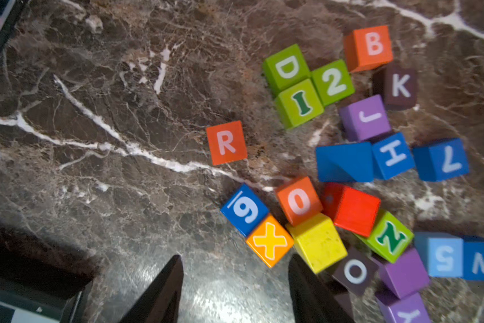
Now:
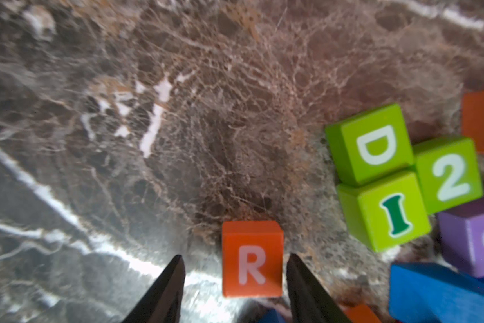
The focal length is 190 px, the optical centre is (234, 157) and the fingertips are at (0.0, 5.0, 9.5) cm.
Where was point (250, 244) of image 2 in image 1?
[222, 130]
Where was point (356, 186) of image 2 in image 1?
[279, 91]
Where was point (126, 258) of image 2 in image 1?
[149, 157]
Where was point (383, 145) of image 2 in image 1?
[291, 66]
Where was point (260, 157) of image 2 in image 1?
[226, 87]
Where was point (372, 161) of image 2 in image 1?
[286, 76]
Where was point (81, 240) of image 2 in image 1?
[121, 147]
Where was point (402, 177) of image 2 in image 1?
[302, 81]
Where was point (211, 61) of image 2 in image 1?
[192, 35]
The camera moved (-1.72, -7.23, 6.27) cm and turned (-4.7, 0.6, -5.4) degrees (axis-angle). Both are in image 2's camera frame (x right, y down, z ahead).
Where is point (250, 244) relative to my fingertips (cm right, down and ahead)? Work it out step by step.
Same point in image 1: (222, 130)
Lens distortion: small
With the camera's turn undone = (222, 130) rotated by (4.7, -0.6, 5.4) degrees = (223, 113)
Disparity in y = 113 - 244 = -131 px
Pixels from centre = 113 - 157 = -44 px
Depth = (focal length * move down - pixels from centre * move ahead) / disparity = (190 * (-7.23) - (-44) * 6.27) / (-131) = (-1373.7 - (-275.88)) / (-131) = -1097.82 / (-131) = 8.4 cm
Right of the camera ~ 0.7 cm
Down from the camera ~ 3.6 cm
Offset = (right, down, depth) - fingertips = (0.7, 3.6, 8.4) - (0.0, 5.0, 9.5) = (0.7, -1.4, -1.1) cm
Between the fingers? no
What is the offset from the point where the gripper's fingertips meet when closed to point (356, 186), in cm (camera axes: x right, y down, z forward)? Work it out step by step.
Same point in image 1: (279, 91)
Lens distortion: small, but non-square pixels can throw off triangulation
Depth by eye ~ 9.1 cm
Right of the camera = (x - centre x) * depth / focal length = (356 - 234) * 9.1 / 190 = 5.8 cm
Down from the camera = (y - centre y) * depth / focal length = (186 - 157) * 9.1 / 190 = 1.4 cm
Offset = (right, down, depth) - fingertips = (5.8, 1.4, 9.1) - (0.0, 5.0, 9.5) = (5.8, -3.6, -0.4) cm
Between the fingers? no
